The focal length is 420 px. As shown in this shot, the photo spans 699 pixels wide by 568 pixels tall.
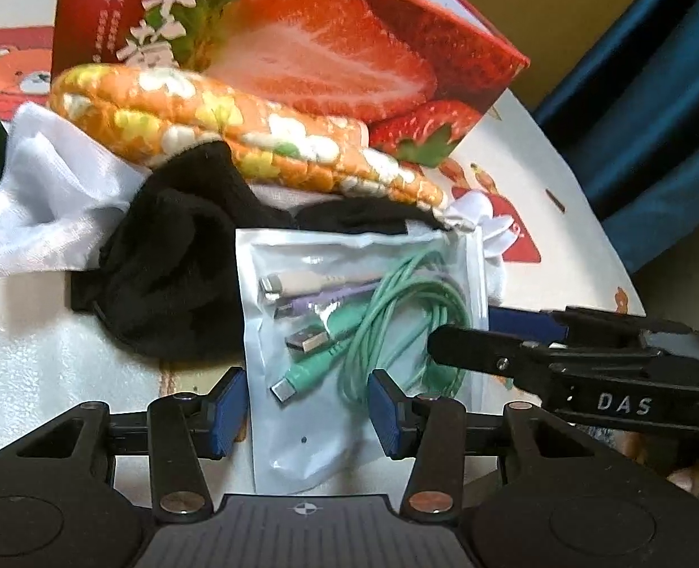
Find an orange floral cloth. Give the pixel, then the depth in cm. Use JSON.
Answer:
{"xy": [223, 121], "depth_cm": 14.1}

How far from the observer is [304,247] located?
160 mm

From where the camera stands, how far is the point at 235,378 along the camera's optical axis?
12.8 cm

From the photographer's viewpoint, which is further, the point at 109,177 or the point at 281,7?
the point at 281,7

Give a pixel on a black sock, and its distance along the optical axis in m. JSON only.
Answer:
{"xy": [178, 258], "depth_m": 0.141}

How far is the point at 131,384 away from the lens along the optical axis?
0.15m

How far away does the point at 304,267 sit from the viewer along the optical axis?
0.530 ft

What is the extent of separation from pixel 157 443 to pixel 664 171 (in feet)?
2.17

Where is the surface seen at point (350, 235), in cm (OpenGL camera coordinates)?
(0.0, 2.0, -17.6)

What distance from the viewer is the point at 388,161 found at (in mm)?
201

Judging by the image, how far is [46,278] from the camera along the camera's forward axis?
14.8 cm

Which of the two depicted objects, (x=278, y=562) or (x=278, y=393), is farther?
(x=278, y=393)

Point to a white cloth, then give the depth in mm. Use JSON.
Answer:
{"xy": [42, 202], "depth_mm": 119}

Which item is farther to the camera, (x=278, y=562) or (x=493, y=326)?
(x=493, y=326)

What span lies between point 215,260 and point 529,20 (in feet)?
2.58

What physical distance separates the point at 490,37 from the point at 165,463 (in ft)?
0.95

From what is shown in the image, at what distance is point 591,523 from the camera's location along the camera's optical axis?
0.163 feet

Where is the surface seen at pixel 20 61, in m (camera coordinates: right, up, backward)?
(-0.224, 0.154, -0.192)

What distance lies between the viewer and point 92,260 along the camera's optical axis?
13.9cm

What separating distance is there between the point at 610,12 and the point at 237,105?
2.607 feet
